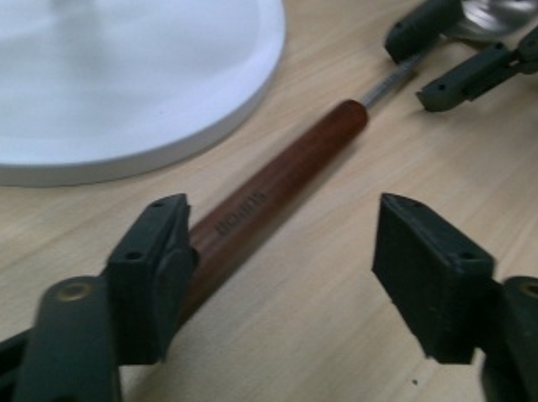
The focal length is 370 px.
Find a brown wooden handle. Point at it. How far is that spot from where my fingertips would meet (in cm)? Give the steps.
Where the fingertips would meet: pixel (281, 220), depth ≈ 11.2 cm
Brown wooden handle: pixel (233, 228), depth ≈ 12.3 cm
Ahead = object depth - fingertip depth = 12.3 - 11.2 = 1.1 cm
Right of the fingertips ≈ -1.5 cm
Down from the fingertips ≈ 0.3 cm
Distance = √(ahead² + right² + down²) = √(1.1² + (-1.5)² + 0.3²) = 1.9 cm
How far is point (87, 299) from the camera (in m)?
0.062
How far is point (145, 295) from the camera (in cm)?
6.6
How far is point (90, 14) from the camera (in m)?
0.157
